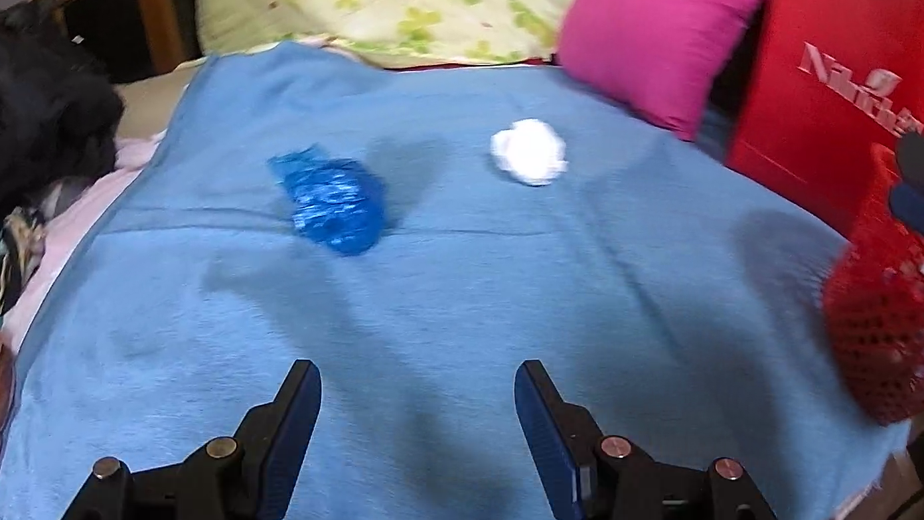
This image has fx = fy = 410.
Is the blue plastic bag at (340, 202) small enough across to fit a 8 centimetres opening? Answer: Yes
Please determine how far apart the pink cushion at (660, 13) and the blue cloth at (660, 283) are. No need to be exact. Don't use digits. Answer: Forty-two centimetres
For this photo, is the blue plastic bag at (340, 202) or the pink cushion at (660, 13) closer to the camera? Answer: The blue plastic bag
